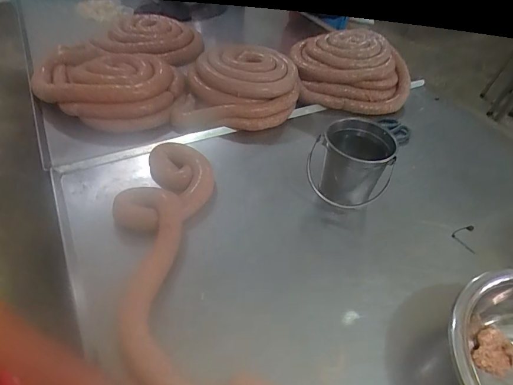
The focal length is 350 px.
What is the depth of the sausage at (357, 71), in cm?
102.0
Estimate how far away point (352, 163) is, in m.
0.638
